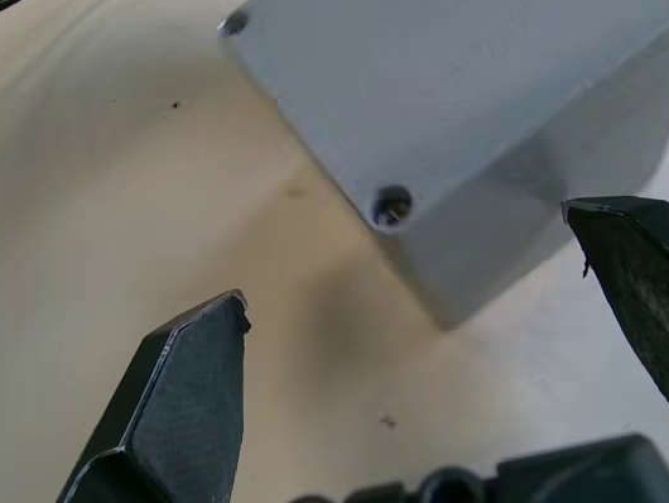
Operator: what is distance of point (287, 105) to the camera
Report lengths in m. Return JSON.
Robot: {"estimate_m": 0.105}
Operator: What's the distance to point (251, 49) from the camera position? Report lengths in m. Return JSON.
Robot: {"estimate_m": 0.116}
Operator: Point (418, 110) from point (641, 58), distance? Report lengths in m. Return JSON.
Robot: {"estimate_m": 0.040}
